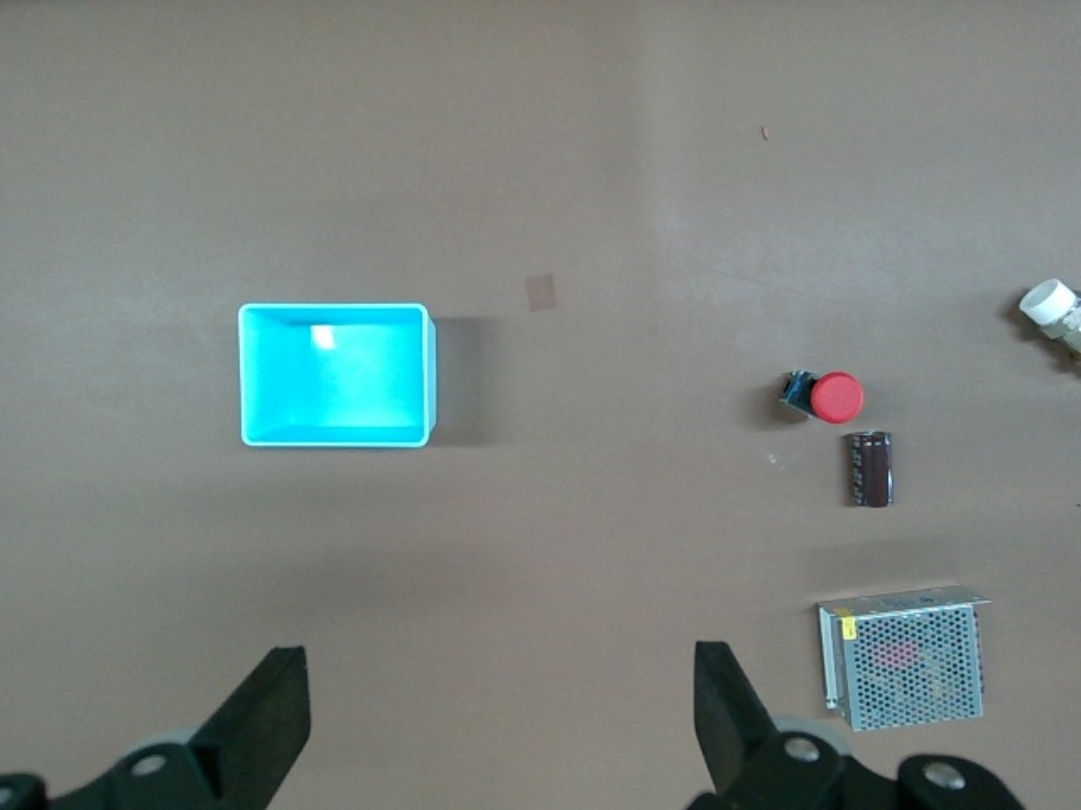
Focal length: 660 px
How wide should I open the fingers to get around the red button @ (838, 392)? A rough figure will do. 0.04 m
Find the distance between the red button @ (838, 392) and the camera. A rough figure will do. 0.48 m
